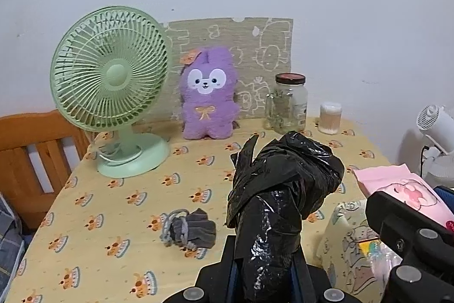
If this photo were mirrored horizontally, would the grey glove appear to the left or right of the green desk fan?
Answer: left
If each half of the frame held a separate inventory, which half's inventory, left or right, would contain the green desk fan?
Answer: left
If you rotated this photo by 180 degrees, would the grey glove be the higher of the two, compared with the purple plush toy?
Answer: yes
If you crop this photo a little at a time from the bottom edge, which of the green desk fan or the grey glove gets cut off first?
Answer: the grey glove
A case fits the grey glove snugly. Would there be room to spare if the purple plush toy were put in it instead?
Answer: no
